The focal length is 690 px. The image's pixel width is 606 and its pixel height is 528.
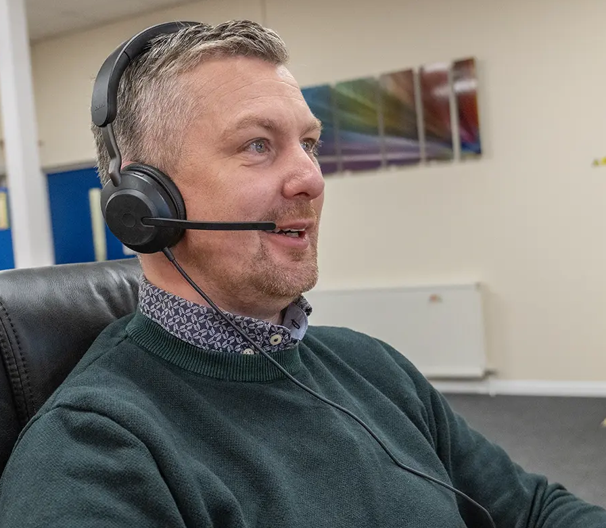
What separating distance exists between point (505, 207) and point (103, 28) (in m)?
3.05

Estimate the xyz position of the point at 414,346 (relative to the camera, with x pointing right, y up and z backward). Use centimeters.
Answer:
(68, -50, -423)

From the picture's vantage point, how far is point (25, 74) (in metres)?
3.04

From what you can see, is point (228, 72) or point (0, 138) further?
point (0, 138)

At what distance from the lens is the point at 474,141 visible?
398 cm

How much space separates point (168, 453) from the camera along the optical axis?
2.27 ft

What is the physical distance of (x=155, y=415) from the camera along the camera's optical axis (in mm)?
748

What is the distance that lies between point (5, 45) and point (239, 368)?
2.72 m

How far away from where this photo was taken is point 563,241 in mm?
3868

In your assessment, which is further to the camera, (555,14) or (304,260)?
(555,14)

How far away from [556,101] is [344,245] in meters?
1.51

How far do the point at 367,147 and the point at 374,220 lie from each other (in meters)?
0.45

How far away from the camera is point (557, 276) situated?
390 cm

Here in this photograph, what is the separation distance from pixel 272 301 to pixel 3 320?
33 centimetres

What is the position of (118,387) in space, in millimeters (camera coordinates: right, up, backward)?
(-204, -135, -761)

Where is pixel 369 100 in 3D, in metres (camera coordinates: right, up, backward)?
(0.41, 1.00, -4.24)

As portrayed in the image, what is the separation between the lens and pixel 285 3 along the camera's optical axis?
14.3 ft

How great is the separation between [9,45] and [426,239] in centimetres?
248

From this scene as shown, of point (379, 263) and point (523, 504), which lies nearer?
point (523, 504)

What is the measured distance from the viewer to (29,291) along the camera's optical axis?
892 mm

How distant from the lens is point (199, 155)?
907 millimetres

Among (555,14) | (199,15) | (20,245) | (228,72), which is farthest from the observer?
(199,15)

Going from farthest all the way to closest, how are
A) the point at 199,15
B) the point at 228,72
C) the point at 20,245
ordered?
the point at 199,15 > the point at 20,245 > the point at 228,72
